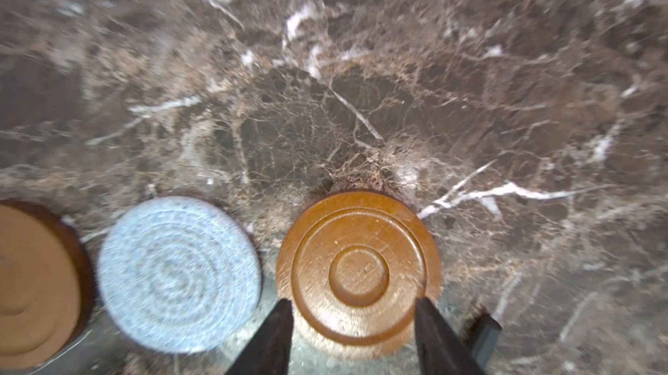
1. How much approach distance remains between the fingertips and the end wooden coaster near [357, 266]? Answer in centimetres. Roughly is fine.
Roughly 6 cm.
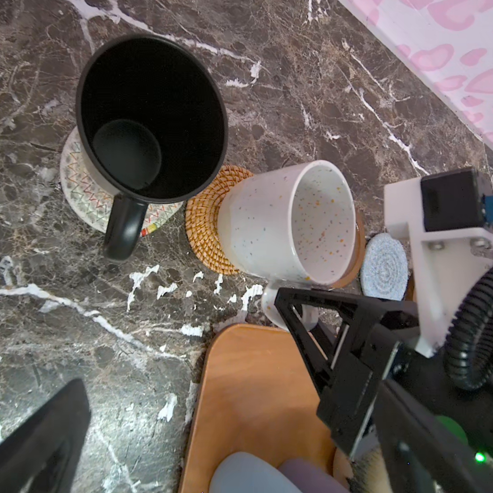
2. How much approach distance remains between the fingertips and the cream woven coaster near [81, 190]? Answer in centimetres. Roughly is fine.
Roughly 16 cm.
